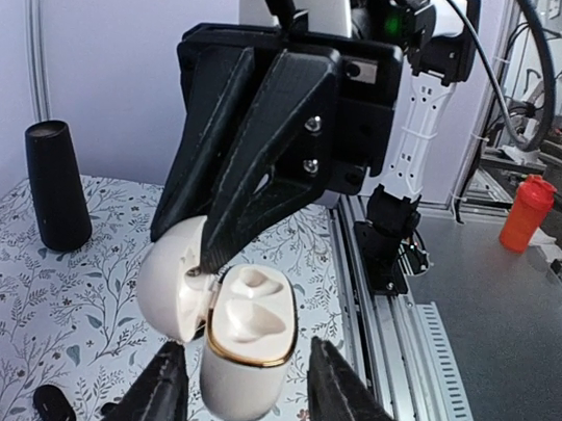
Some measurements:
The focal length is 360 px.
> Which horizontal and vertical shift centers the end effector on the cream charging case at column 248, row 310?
0 centimeters right; 2 centimeters up
